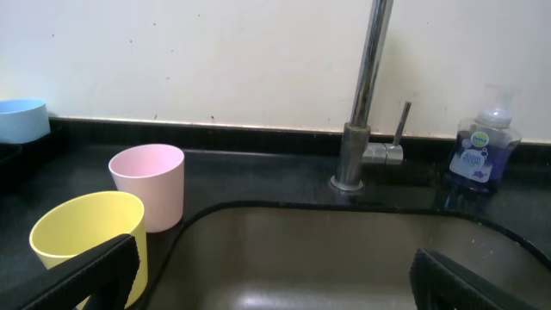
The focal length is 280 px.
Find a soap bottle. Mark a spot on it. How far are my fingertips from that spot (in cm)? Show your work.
Where the fingertips would meet: at (277, 242), depth ≈ 9.8 cm
Soap bottle: at (486, 142), depth ≈ 38.2 cm
Ahead = object depth − fingertip depth = 38.2 − 9.8 = 28.4 cm
Right of the fingertips ≈ 28.9 cm
Down from the fingertips ≈ -5.1 cm
Distance = √(ahead² + right² + down²) = √(28.4² + 28.9² + (-5.1)²) = 40.8 cm
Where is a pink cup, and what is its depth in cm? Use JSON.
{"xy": [146, 167], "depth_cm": 32.3}
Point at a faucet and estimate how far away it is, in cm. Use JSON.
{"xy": [360, 151], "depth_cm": 36.6}
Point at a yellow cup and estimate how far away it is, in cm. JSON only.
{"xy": [100, 215], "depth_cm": 24.2}
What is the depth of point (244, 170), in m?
0.419
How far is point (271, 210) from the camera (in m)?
0.341
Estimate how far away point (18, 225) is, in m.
0.308
